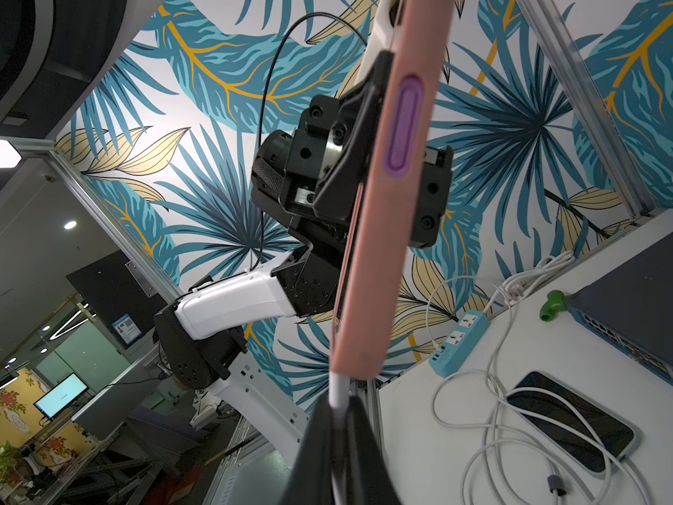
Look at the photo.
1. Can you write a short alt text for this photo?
A robot arm with a pink object in front of it stands beside a white table with tangled cables, against a backdrop of leafy wallpaper.
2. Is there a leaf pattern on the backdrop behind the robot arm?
Yes, it has large leaves.
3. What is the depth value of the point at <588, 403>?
39.4 centimeters
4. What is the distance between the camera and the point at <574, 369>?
44.8 centimeters
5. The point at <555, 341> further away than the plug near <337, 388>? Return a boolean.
true
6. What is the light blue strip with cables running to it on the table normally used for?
It is normally used to supply electricity to several devices at once.
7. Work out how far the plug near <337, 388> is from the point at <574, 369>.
54.3 centimeters
